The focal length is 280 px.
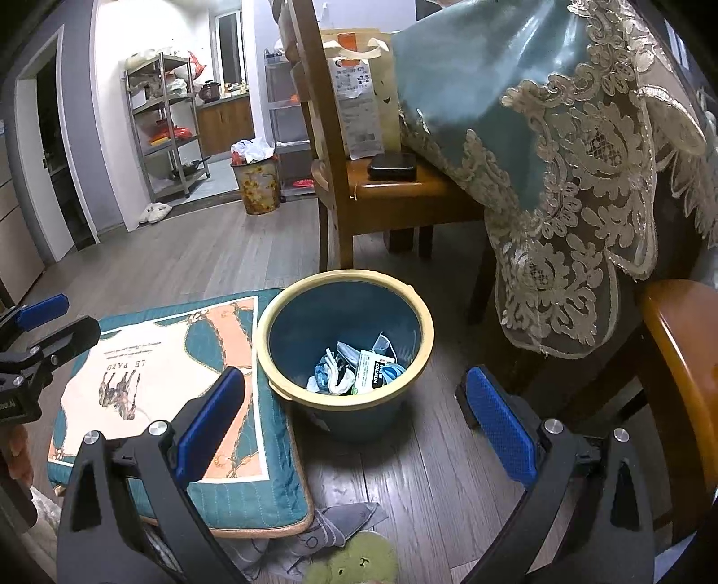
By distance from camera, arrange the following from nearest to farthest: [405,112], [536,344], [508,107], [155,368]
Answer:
[508,107] < [536,344] < [155,368] < [405,112]

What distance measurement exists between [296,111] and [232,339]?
1.31m

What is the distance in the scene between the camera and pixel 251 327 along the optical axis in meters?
0.44

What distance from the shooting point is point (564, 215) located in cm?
19.6

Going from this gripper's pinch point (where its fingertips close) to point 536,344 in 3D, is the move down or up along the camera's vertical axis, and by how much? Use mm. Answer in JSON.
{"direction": "down", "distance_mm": 25}

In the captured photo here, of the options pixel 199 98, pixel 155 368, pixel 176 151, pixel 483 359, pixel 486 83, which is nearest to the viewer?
pixel 486 83

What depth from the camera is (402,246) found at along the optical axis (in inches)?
39.24

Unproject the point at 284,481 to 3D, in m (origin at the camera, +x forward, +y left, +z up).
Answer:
(0.265, 0.085, -0.222)

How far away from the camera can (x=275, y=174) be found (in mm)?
1290

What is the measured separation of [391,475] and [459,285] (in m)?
0.62

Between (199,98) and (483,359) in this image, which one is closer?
(483,359)

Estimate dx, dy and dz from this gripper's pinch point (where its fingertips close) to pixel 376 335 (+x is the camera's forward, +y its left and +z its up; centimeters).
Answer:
(41.9, -4.1, -4.6)

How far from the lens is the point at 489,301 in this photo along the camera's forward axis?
2.554 feet

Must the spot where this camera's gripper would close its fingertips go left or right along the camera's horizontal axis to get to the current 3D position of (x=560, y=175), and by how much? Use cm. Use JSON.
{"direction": "right", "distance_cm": 18.2}

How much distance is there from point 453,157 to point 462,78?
127 millimetres

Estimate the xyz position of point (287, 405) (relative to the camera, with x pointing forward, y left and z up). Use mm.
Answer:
(374, 100, -163)

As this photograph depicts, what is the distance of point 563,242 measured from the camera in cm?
21.2

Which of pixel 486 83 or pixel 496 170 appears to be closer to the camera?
pixel 486 83

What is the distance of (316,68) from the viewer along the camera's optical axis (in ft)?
0.88

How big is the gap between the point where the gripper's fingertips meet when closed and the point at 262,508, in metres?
0.25

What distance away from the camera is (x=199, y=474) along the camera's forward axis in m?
0.06

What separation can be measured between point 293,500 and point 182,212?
74.82 inches

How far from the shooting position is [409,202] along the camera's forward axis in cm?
43.1

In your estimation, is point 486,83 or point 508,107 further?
point 486,83

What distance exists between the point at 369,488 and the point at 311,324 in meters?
0.34

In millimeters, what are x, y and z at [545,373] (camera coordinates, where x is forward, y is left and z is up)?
(576, -493, -204)

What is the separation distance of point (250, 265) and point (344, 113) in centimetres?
69.8
